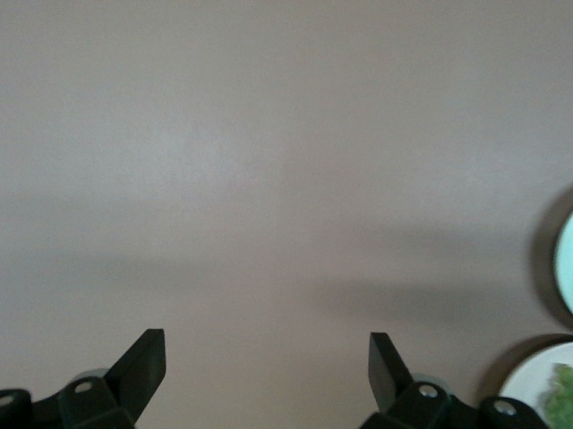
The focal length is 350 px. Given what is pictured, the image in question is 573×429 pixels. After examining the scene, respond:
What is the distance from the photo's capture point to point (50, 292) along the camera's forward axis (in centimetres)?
43.1

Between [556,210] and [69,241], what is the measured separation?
0.582 meters

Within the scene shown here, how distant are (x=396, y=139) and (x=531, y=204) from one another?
17.3 cm

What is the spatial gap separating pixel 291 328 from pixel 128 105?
33.1cm

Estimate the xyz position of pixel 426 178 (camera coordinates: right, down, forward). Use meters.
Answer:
(0.159, -0.046, 0.401)

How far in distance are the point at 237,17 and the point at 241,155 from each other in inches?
6.23

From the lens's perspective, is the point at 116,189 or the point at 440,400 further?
the point at 116,189

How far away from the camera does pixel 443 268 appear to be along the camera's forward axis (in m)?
0.407

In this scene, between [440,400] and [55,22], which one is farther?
[55,22]

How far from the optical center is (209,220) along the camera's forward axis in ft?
1.364

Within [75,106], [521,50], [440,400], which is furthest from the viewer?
[75,106]

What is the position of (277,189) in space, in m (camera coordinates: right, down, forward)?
(-0.014, -0.035, 0.409)

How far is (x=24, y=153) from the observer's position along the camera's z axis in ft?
1.378

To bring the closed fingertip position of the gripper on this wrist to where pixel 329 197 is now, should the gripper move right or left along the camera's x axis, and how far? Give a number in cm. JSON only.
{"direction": "right", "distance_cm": 5.8}

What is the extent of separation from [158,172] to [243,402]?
30.1cm

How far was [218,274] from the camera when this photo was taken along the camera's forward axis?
420mm

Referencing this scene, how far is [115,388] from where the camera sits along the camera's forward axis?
0.370 ft

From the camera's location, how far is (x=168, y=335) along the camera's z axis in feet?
1.404

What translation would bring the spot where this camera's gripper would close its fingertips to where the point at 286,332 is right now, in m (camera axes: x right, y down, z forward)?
(0.007, 0.076, 0.256)

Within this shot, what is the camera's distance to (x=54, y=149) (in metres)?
0.418

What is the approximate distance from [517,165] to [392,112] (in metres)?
0.156

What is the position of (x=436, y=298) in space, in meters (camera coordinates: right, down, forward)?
(0.174, 0.095, 0.409)

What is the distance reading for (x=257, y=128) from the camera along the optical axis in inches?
15.98

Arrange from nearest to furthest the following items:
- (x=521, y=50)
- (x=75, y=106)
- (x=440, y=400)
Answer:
(x=440, y=400) < (x=521, y=50) < (x=75, y=106)

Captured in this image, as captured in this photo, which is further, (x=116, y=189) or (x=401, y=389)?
(x=116, y=189)

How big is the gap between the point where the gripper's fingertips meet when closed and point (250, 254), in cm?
25.5

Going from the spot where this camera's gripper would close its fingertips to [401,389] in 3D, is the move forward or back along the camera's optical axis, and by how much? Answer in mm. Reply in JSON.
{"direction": "back", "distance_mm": 52}
